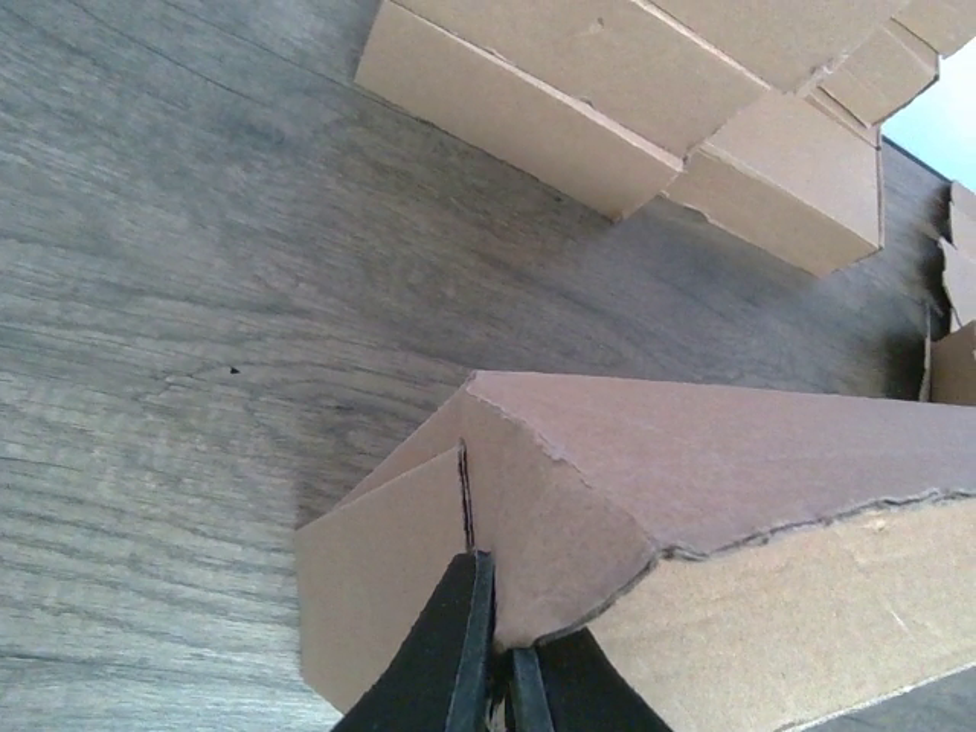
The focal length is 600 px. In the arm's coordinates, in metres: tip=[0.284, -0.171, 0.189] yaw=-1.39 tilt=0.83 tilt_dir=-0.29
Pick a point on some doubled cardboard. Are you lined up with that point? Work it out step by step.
Doubled cardboard: at (615, 54)
Spot straight below the gripper: (415, 576)
Offset right in the image ~ 0.106 m
Offset up in the image ~ 0.226 m
Image right, in the arm's axes = (cos(yaw), sin(yaw)) = (cos(-1.39), sin(-1.39)) = (0.180, -0.984)
Image up, in the arm's axes = (-sin(yaw), cos(yaw)) = (0.984, 0.180)
Move = offset right * image right + offset up * image up = 0.106 * (0.180, -0.984) + 0.226 * (0.984, 0.180) = (0.241, -0.064) m
New position = tip + move = (0.284, -0.171) + (0.241, -0.064) = (0.525, -0.235) m
Distance to move = sqrt(0.241**2 + (-0.064)**2) = 0.249 m
Lined up (within 0.02 m)? 0.249 >= 0.02, so no
